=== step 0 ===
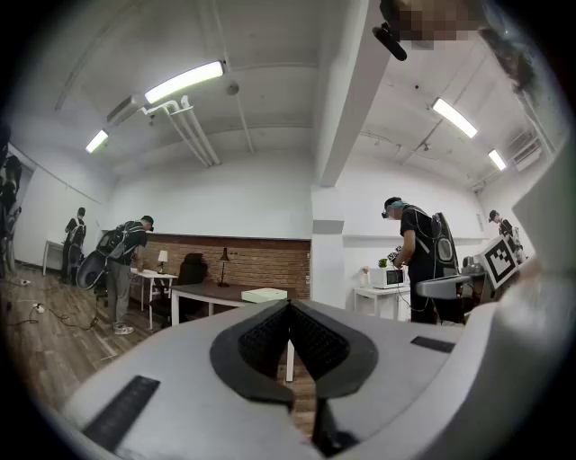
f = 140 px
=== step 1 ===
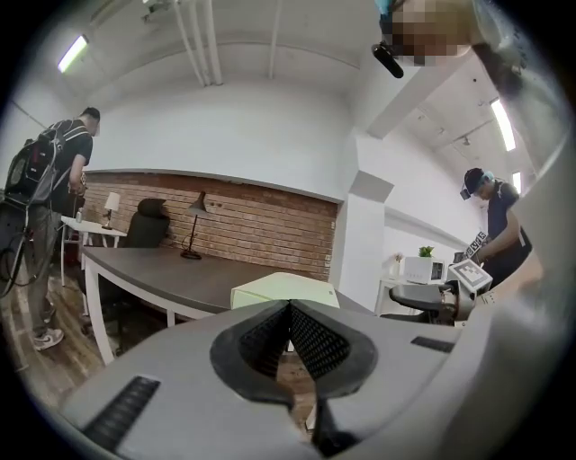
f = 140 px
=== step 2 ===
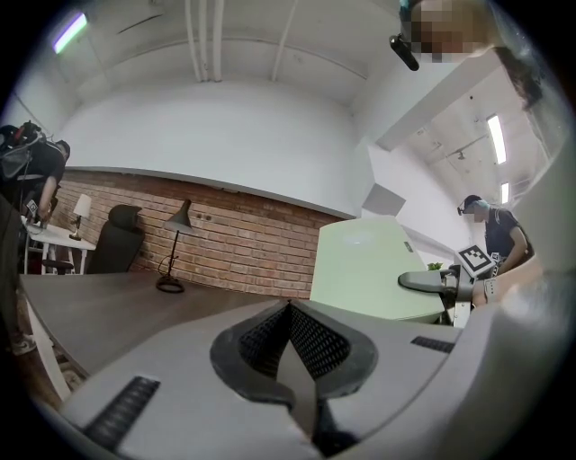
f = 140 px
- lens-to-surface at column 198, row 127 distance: 0.8 m
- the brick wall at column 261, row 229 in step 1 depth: 1.1 m
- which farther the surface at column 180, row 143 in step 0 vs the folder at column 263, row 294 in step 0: the surface at column 180, row 143 in step 0
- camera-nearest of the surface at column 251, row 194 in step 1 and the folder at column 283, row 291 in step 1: the folder at column 283, row 291 in step 1
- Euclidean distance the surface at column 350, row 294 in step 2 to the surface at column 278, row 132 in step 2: 1.2 m
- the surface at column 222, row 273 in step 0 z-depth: 1.8 m
